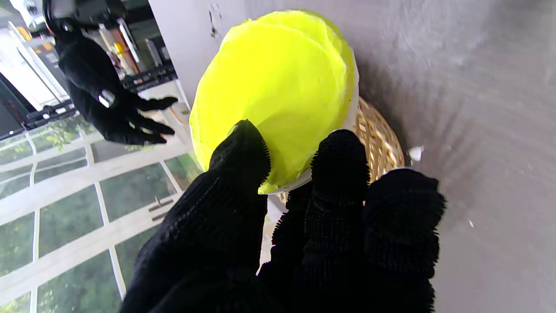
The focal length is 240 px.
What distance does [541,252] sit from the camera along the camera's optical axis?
0.588ft

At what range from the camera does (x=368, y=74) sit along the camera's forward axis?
0.771 ft

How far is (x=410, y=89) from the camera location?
0.677 ft

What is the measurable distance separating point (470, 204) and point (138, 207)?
2.469 feet

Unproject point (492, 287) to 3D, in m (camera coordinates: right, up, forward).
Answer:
(0.217, -0.118, 0.228)

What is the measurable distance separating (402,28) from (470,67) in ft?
0.192

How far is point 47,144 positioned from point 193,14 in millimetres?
839

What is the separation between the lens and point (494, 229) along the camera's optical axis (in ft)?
0.660

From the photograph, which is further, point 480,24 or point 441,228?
point 441,228

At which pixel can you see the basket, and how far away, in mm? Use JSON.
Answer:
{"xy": [375, 140], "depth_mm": 226}

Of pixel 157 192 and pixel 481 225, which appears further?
pixel 157 192

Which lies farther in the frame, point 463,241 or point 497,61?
point 463,241

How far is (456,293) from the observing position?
0.891 feet

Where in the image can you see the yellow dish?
(273, 96)

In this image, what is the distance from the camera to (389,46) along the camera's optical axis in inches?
8.05

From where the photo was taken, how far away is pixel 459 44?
163mm

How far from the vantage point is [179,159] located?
2.743ft

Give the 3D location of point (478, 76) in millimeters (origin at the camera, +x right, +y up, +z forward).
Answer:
(143, 62, 162)

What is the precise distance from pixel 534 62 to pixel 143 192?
82.6 cm
